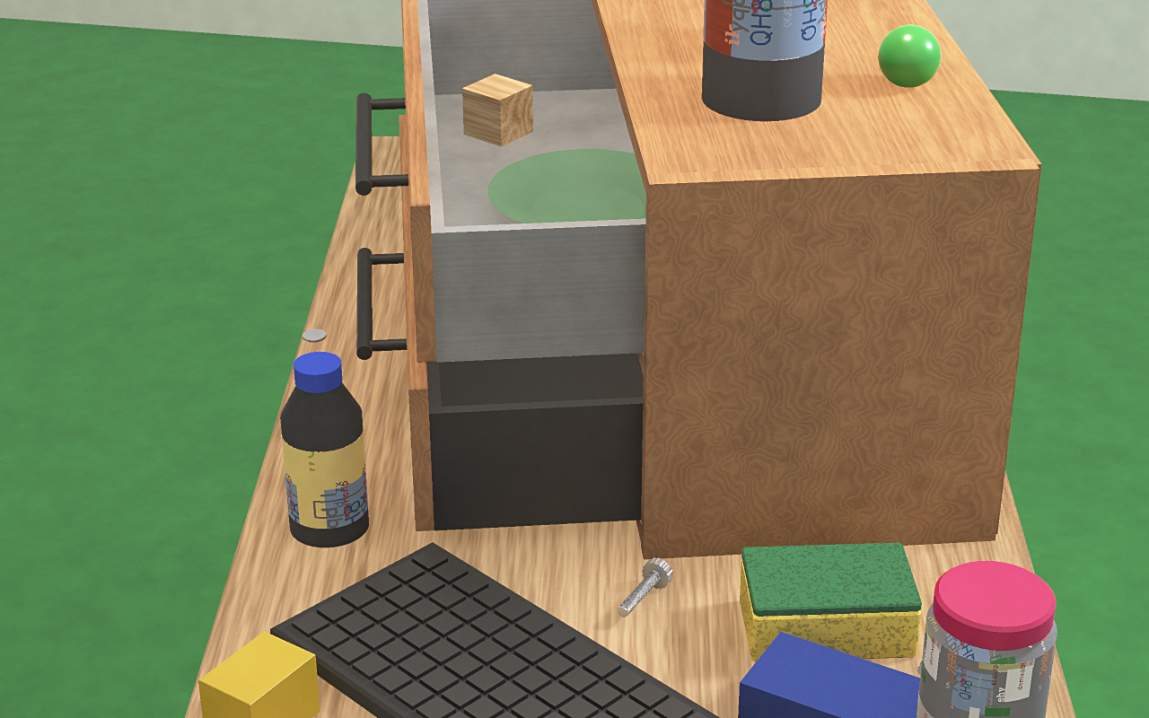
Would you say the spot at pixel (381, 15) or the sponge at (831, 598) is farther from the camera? spot at pixel (381, 15)
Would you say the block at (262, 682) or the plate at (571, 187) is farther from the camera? plate
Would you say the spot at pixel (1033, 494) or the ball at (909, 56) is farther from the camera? spot at pixel (1033, 494)
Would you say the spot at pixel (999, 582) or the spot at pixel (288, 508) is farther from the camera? spot at pixel (288, 508)
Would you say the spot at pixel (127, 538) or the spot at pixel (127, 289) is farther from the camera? spot at pixel (127, 289)
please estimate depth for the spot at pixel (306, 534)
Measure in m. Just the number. 1.32
